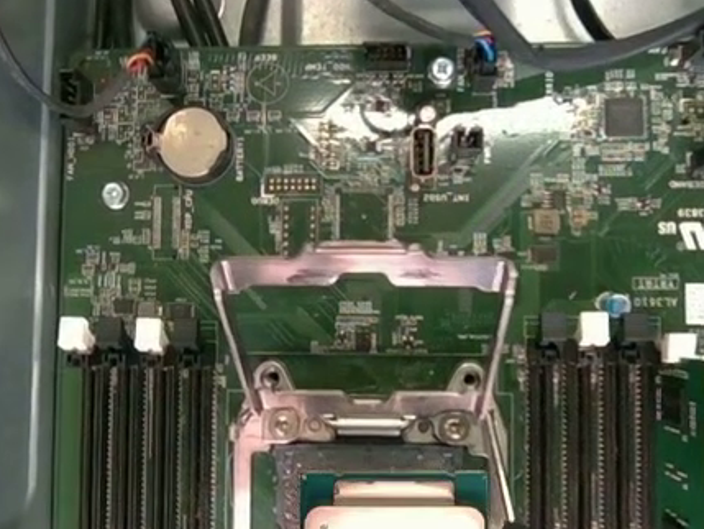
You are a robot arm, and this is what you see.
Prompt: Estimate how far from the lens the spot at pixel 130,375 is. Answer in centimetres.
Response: 18.1 cm

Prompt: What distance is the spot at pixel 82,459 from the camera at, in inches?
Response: 7.2 in

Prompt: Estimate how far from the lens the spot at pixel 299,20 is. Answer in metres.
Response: 0.210 m

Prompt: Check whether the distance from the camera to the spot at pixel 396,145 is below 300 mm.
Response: yes

